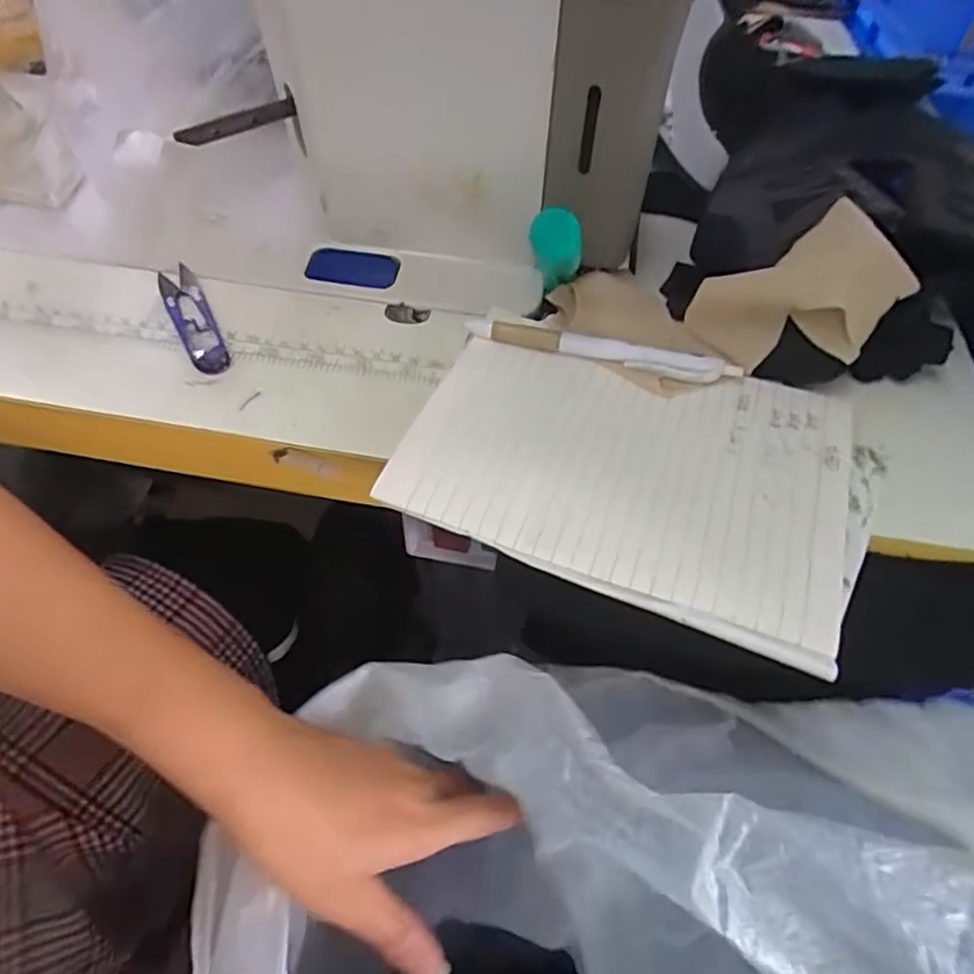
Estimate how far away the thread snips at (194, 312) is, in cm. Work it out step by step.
Edges: (178, 264), (225, 371)
Physical size parallel to the image plane ~ 6.2 cm
Size in the image = sqrt((225 - 178)**2 + (371 - 264)**2) = 117 px
Focal length ~ 660 px
Depth = focal length * physical size / size in the image = 660 * 6.2 / 117 = 35.0 cm
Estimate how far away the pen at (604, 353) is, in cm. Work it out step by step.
Edges: (468, 322), (743, 376)
Physical size parallel to the image plane ~ 14.3 cm
Size in the image = sqrt((743 - 468)**2 + (376 - 322)**2) = 280 px
Depth = focal length * physical size / size in the image = 660 * 14.3 / 280 = 33.7 cm
